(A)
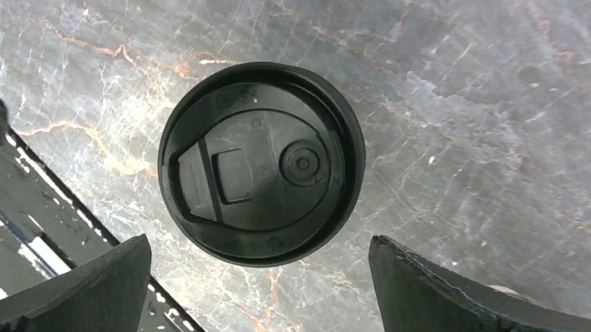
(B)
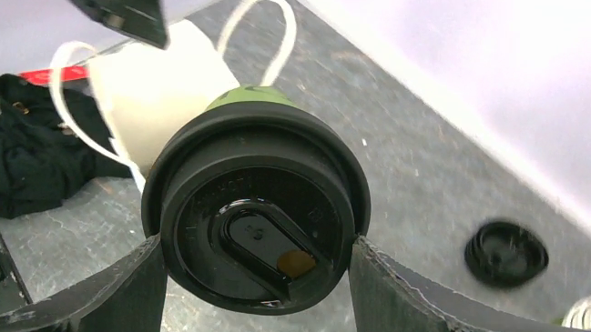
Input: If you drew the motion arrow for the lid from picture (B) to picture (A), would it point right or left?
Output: left
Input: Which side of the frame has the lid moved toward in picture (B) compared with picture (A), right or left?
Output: right
